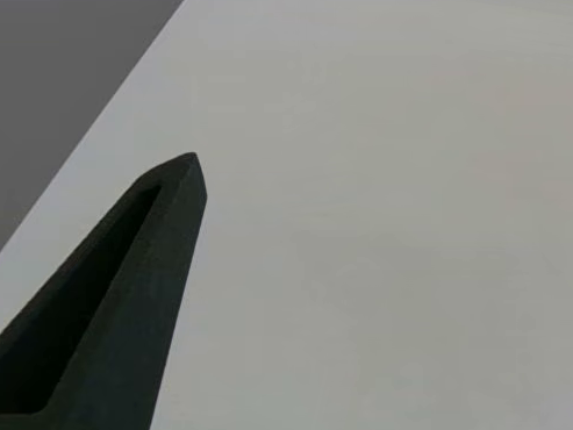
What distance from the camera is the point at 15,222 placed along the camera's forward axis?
3.236ft

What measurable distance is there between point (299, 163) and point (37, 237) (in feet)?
0.482

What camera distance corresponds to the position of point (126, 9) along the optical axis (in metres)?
0.754

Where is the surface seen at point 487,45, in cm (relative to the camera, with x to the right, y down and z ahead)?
(15.7, -13.2, 56.6)

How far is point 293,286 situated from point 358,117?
155 mm

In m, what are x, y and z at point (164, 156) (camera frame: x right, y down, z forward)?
(-0.069, -0.035, 0.472)

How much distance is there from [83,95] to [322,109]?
40.1 centimetres

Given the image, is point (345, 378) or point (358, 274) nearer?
point (345, 378)

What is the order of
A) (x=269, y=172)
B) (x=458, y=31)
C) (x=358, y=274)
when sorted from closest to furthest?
1. (x=358, y=274)
2. (x=269, y=172)
3. (x=458, y=31)

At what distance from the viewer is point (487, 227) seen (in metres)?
0.413

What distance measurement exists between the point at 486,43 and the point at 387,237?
239mm

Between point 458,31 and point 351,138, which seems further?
point 458,31

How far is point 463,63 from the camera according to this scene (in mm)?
546

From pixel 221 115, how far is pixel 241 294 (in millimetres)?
159

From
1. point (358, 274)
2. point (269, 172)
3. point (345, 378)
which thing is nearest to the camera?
point (345, 378)

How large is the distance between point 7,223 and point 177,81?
1.734ft

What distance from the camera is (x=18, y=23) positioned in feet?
2.590

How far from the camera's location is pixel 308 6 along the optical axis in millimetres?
618

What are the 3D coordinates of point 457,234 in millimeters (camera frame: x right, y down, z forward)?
(96, 11, 409)

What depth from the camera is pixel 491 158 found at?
459 mm

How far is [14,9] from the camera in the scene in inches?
30.61

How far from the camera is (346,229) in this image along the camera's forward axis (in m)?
0.417

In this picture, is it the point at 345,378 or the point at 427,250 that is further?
the point at 427,250
